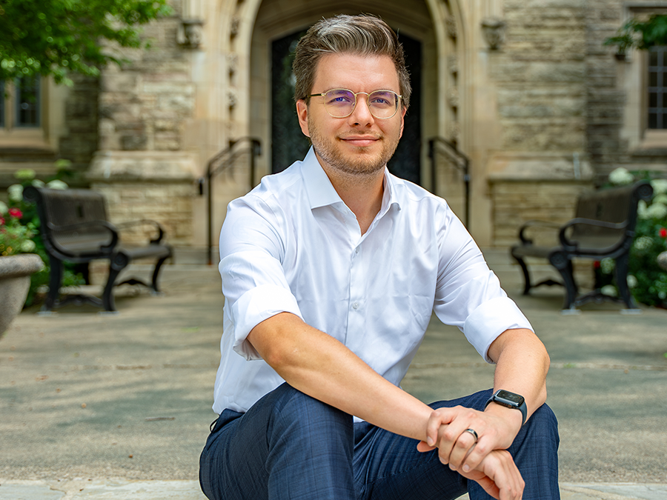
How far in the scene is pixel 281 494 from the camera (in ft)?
4.28

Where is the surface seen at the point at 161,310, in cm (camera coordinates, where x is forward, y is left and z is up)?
(619, 145, -51)

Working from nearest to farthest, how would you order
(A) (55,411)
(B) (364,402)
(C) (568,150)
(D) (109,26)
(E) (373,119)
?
(B) (364,402)
(E) (373,119)
(A) (55,411)
(D) (109,26)
(C) (568,150)

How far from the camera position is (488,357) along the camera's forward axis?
1.72 metres

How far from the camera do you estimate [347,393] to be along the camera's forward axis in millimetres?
1366

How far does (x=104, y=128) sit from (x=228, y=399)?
8475mm

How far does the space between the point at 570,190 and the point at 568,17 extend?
228cm

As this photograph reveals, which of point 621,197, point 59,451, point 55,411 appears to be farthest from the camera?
point 621,197

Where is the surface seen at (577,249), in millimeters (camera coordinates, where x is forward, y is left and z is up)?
(6287, -2133, 6)

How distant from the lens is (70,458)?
2.38 meters

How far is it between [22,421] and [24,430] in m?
0.12

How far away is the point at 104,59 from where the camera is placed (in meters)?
7.46

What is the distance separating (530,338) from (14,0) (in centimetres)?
548

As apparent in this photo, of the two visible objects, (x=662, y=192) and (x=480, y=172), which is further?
(x=480, y=172)

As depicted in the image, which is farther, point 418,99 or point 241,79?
point 418,99

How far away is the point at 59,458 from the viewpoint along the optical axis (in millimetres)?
2381

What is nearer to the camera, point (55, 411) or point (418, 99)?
point (55, 411)

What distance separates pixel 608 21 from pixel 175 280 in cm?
737

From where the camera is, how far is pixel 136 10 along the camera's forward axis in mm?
6729

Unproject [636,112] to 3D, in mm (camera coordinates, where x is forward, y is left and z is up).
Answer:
(10742, -4543, 2064)

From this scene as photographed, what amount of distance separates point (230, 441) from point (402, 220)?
63cm

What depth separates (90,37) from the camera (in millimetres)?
7402

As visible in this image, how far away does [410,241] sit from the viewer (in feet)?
5.57
